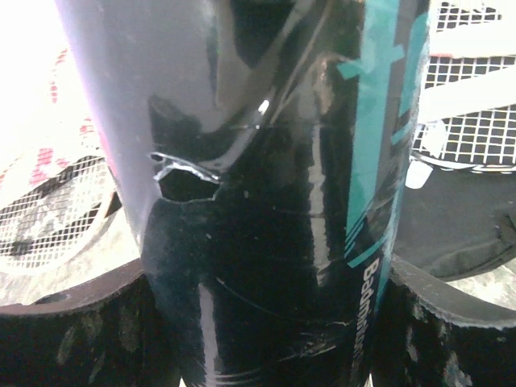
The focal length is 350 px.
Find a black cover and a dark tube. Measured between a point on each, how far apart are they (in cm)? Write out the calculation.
Black cover: pixel (486, 226), depth ≈ 25.5 cm
Dark tube: pixel (276, 185), depth ≈ 5.9 cm
Offset across the image ≈ 14.7 cm
Depth offset = 25.5 - 5.9 = 19.6 cm
Distance = sqrt(offset across the image^2 + depth offset^2) = sqrt(14.7^2 + 19.6^2) = 24.5 cm
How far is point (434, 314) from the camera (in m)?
0.06
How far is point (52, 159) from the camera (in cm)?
45.6
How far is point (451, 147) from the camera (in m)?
0.29
